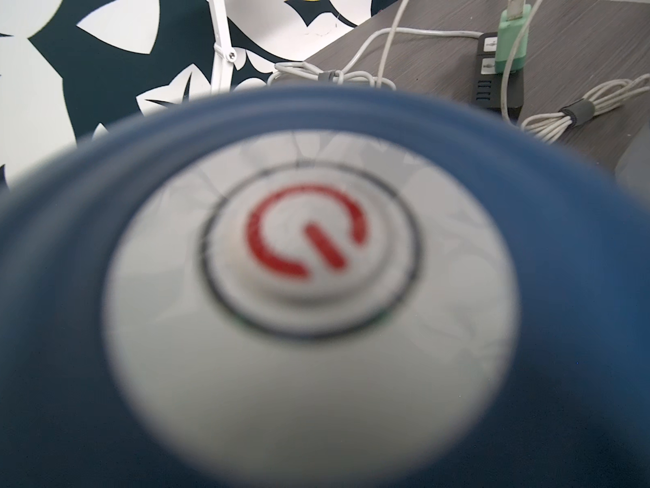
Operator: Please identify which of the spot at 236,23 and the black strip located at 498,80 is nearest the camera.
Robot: The black strip located at 498,80 is closer.
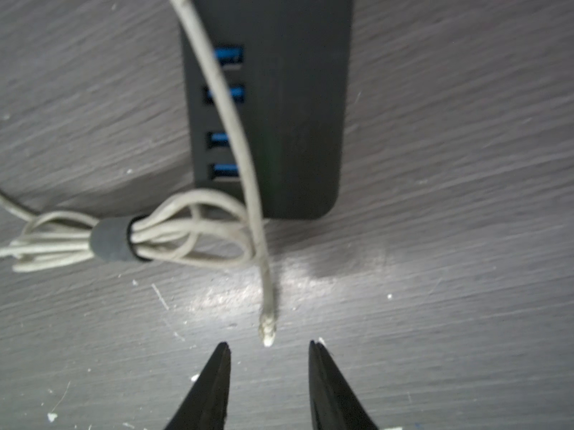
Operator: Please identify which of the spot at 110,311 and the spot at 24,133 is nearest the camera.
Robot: The spot at 24,133 is closer.
